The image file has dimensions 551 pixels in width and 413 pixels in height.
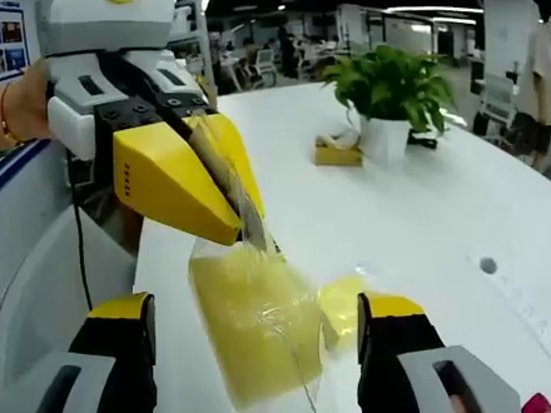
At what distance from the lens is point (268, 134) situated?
3.145ft

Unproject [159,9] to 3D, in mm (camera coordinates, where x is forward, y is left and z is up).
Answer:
(112, 66, 114)

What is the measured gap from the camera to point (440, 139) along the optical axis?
2.690 ft

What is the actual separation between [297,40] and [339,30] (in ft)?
3.266

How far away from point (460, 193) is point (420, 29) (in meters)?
5.593

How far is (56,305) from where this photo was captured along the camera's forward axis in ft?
0.840

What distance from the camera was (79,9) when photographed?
77mm

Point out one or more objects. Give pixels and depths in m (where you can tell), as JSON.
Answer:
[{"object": "translucent yellow silicone block", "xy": [243, 348]}, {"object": "tissue box", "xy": [338, 150], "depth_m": 0.679}, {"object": "white table", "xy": [416, 210], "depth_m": 0.519}, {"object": "clear plastic bag", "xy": [272, 298]}, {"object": "potted plant", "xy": [391, 85], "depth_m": 0.555}]

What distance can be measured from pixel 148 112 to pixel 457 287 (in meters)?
0.468

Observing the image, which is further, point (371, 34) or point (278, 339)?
point (371, 34)

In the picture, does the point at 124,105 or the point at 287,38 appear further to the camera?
the point at 287,38

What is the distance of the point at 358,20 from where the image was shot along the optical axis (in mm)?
4503

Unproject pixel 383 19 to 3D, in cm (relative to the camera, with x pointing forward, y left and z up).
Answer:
(426.7, -243.2, 390.0)

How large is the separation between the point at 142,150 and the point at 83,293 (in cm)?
38.5

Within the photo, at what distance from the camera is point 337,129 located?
0.947 meters

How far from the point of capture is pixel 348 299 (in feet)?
1.065

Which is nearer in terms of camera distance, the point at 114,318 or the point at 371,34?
the point at 114,318

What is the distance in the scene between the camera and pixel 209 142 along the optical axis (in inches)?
3.31
